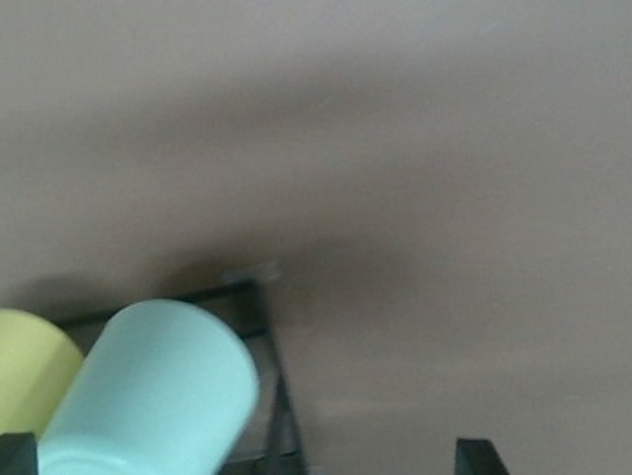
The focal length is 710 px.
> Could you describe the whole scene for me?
Two pastel cups, one mint and one yellow, sit at the lower left on a dark rack with thin bars. The rest of the view is mostly a plain, greyish-brown surface with soft shadows, and dark tips, probably the gripper's, poke in at the bottom edge. The picture is a little blurry and dimly lit.
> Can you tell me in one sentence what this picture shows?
It shows a mint cup and a yellow cup on a dark rack, set against a plain greyish-brown surface.
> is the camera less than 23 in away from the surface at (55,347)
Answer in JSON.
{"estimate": true}
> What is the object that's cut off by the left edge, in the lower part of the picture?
It looks like a yellow cup, only partly in view.
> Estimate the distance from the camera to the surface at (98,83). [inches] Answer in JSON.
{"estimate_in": 14.1}
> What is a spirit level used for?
It is used to check whether a surface is perfectly horizontal or vertical.
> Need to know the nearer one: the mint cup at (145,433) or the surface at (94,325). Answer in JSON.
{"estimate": "mint cup at (145,433)"}
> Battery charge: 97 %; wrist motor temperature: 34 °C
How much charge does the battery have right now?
The battery charge is 97 %.
